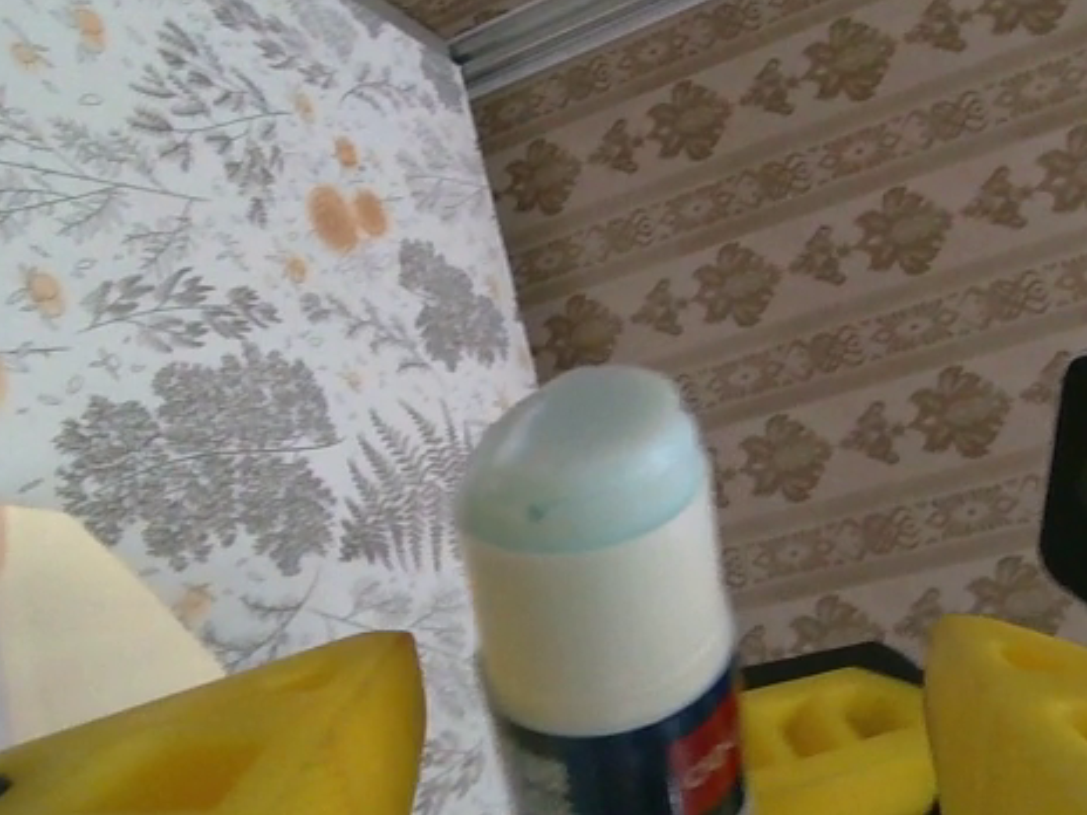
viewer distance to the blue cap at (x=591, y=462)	7cm
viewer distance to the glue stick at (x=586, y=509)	7cm
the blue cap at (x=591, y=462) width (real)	2cm
